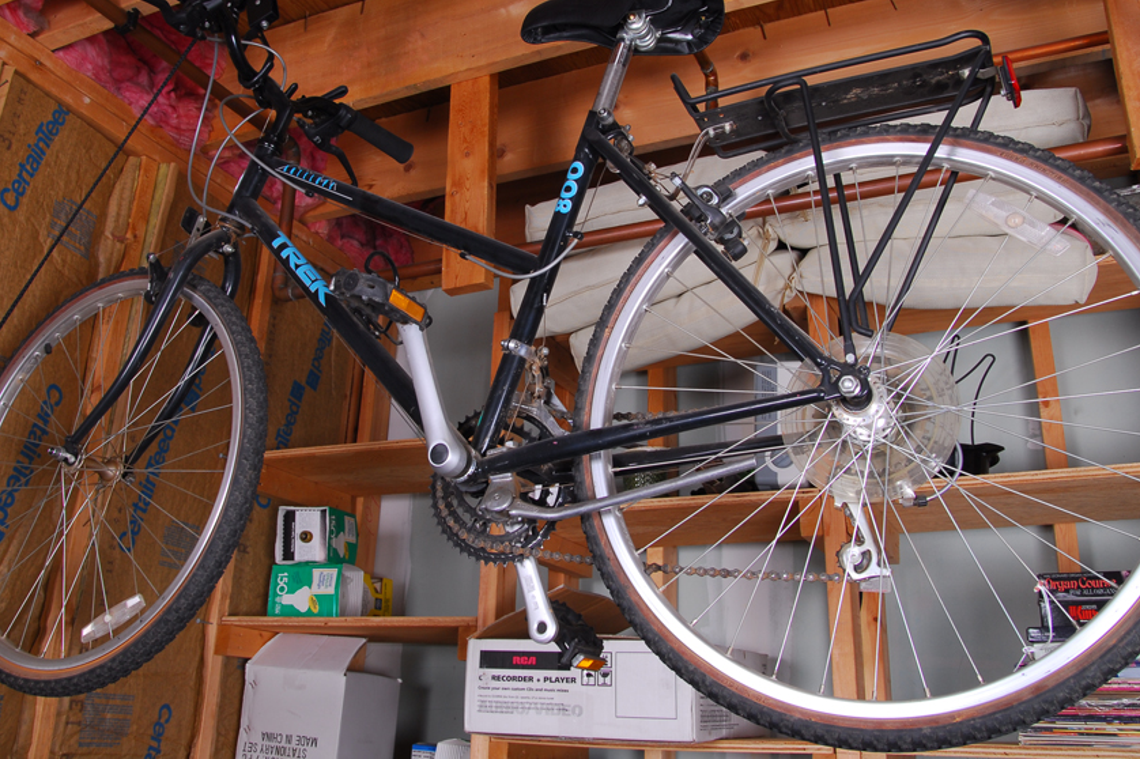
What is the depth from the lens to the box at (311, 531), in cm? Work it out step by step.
Edge pixels: (275, 536), (358, 535)
True size across the line of sight ≈ 18.5 cm
Apparent size = √((358 - 275)² + (536 - 535)²) = 83 px
Focal length ≈ 1020 px
Distance = focal length · true size / apparent size = 1020 · 18.5 / 83 = 227.3 cm
